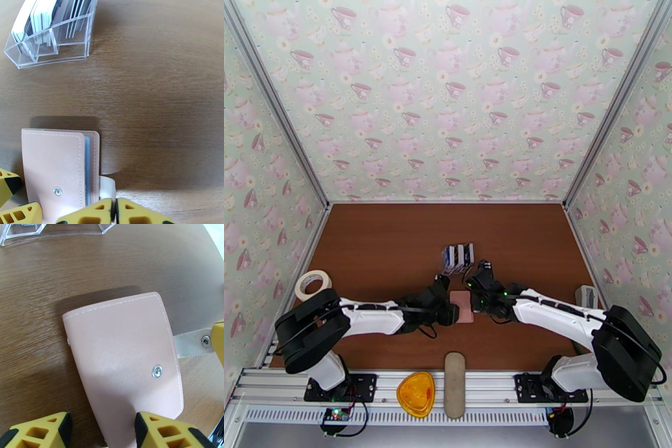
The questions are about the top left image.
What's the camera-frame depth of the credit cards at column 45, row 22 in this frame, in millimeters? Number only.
97
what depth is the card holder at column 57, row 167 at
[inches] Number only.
4.6
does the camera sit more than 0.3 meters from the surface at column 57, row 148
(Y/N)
N
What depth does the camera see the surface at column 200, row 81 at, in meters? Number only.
0.130
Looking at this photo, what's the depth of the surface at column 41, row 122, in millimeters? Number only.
151
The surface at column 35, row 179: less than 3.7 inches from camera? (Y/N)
N
